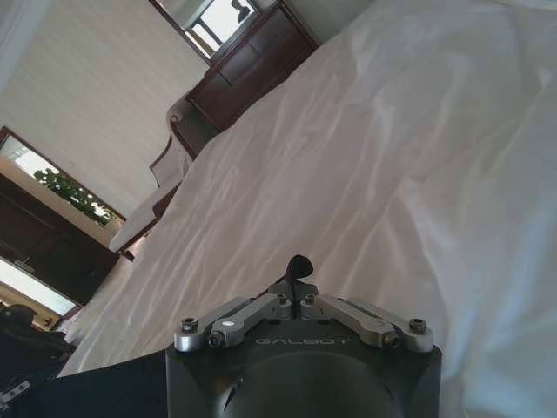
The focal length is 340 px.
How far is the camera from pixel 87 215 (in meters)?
5.095

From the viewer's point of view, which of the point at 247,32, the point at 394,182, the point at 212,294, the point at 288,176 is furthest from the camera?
the point at 247,32

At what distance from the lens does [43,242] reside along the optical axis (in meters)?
4.424

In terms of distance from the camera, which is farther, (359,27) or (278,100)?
(278,100)

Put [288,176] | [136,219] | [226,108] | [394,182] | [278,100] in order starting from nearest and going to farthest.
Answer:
[394,182], [288,176], [278,100], [226,108], [136,219]

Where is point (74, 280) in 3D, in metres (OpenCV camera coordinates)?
(-2.655, 0.907, 4.479)

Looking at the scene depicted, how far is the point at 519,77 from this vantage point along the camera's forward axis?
1.213 feet

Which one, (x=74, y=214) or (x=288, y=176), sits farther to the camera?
(x=74, y=214)

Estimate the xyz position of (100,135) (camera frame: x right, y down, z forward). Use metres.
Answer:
(-1.995, -0.883, 3.873)

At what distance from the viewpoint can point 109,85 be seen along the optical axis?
3529 mm

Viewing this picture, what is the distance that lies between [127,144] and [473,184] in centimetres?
414.1

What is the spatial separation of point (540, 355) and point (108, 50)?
3.976 metres

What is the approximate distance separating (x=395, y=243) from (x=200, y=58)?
3417 mm

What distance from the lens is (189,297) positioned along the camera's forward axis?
0.591m

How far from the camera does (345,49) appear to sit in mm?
1017

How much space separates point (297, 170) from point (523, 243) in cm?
41.8

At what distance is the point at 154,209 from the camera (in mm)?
1918

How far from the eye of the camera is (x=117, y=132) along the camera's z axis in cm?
383.7

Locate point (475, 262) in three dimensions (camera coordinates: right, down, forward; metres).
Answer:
(0.152, 0.038, 0.256)

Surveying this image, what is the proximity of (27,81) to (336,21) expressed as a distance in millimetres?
3247

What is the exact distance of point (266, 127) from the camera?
1031 millimetres

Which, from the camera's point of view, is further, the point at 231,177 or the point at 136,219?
the point at 136,219

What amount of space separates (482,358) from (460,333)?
2.2cm
